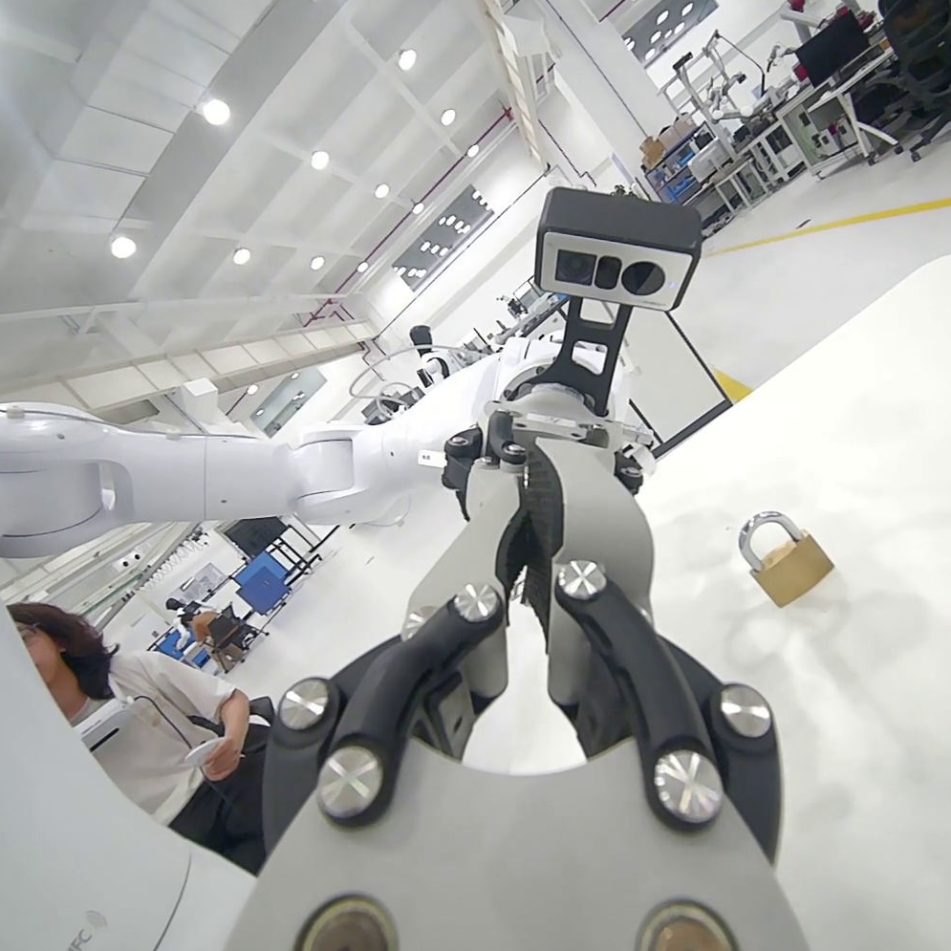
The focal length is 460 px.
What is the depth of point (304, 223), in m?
5.428
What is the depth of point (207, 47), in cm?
293.2
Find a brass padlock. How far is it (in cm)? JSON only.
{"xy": [800, 563], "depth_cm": 29.1}
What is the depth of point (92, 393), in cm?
454.3
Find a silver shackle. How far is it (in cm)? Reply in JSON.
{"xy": [757, 521], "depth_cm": 30.4}
